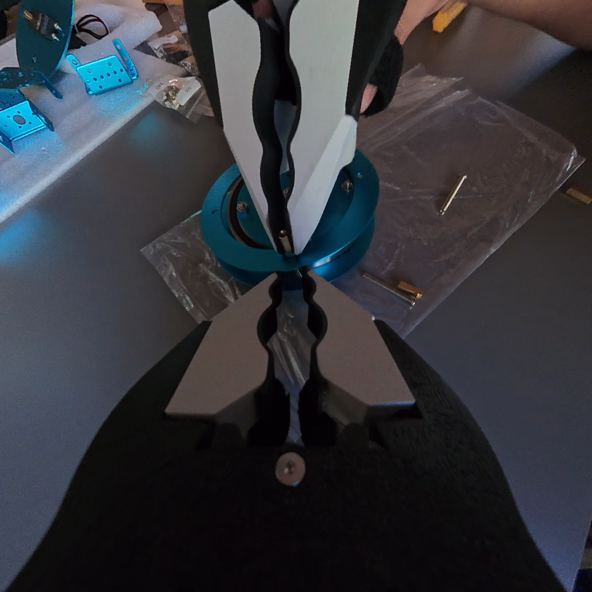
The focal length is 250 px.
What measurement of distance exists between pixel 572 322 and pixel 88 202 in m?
0.37

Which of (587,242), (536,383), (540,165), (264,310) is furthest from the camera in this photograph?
(540,165)

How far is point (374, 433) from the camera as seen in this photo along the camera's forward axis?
6.1cm

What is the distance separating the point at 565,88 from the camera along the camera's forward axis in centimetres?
22.4

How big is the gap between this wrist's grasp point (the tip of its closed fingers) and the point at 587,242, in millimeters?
199

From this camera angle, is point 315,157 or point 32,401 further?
point 32,401

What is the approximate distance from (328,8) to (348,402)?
0.425 ft

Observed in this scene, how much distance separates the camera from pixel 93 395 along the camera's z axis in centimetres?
15.5

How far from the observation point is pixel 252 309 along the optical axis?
101 mm

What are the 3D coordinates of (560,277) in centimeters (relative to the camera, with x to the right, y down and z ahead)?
(17.1, -1.2, 16.1)

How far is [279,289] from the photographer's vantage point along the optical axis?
0.12m

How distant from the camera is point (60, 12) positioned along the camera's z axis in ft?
0.84

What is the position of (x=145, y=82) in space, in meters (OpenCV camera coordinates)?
(-0.165, -0.234, 0.273)

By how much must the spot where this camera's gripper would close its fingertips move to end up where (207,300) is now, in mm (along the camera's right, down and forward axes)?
(-62, 17, 21)

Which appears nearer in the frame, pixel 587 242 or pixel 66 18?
pixel 587 242

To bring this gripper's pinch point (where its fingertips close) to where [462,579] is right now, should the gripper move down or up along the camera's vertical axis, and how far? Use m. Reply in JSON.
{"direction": "down", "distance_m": 0.057}

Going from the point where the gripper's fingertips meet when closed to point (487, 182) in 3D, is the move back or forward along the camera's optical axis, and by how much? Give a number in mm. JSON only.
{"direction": "forward", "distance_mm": 40}

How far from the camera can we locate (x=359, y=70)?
8.9 cm

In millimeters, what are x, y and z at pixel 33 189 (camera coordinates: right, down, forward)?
(-237, -96, 225)

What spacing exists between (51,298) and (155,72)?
27.2 cm

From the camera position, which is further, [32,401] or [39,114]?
[39,114]

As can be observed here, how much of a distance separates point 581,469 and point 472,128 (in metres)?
0.25

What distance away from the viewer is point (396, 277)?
17.0cm

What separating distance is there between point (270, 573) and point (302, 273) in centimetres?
11.2

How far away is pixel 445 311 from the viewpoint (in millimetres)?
159

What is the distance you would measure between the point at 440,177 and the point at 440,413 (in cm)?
19.9

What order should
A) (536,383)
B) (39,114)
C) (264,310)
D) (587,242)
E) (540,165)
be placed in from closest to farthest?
1. (264,310)
2. (536,383)
3. (587,242)
4. (540,165)
5. (39,114)
